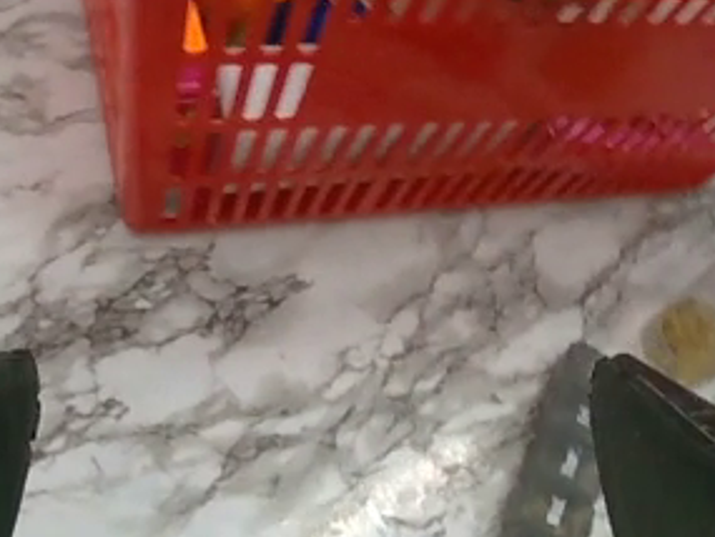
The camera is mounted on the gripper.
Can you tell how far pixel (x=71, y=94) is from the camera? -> 55 cm.
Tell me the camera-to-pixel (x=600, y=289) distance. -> 60 cm.
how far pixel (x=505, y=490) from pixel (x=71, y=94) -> 32 cm.
